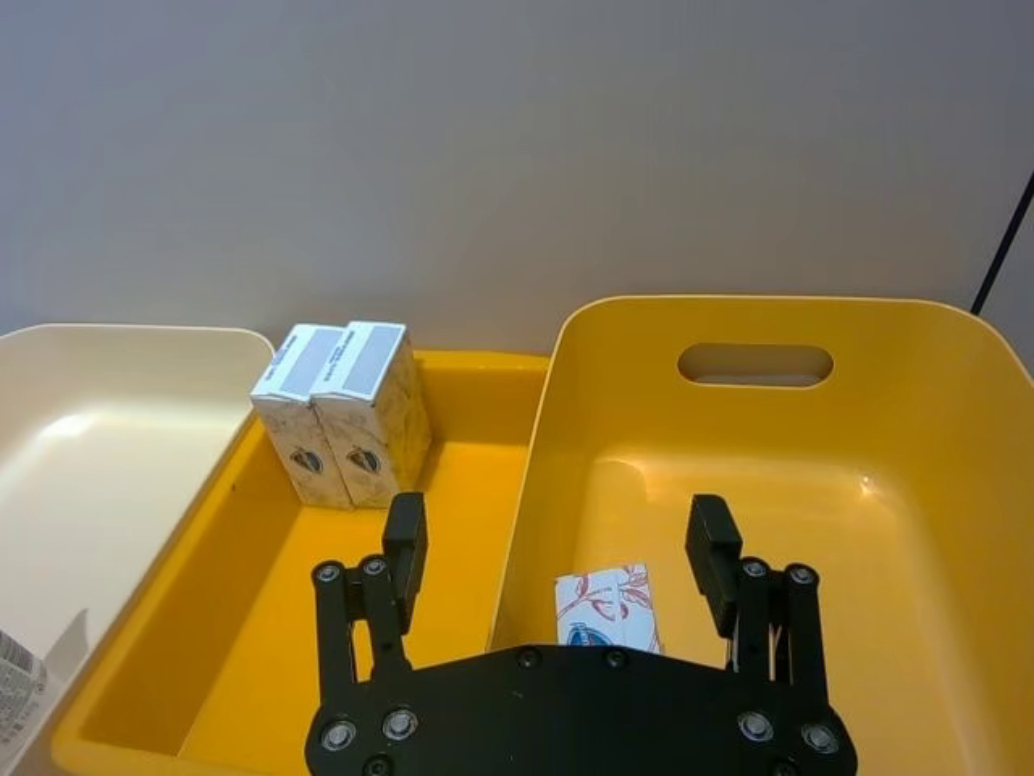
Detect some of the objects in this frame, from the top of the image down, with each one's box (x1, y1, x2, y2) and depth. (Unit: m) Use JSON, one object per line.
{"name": "shallow yellow tray", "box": [493, 297, 1034, 776], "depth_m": 0.359}
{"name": "beige cardboard box", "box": [312, 322, 431, 508], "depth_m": 0.321}
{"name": "beige cardboard box", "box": [250, 325, 352, 509], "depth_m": 0.331}
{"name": "shallow yellow tray", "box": [53, 352, 548, 776], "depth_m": 0.322}

